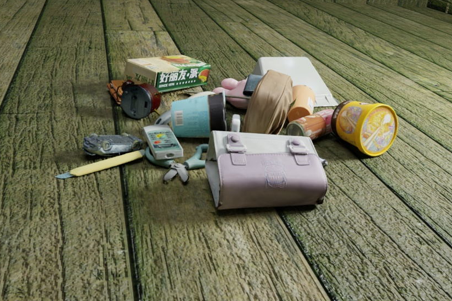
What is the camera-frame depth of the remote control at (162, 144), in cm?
102.4
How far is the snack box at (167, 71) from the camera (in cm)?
139.4
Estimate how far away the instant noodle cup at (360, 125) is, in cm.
115.2
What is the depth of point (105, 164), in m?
0.941
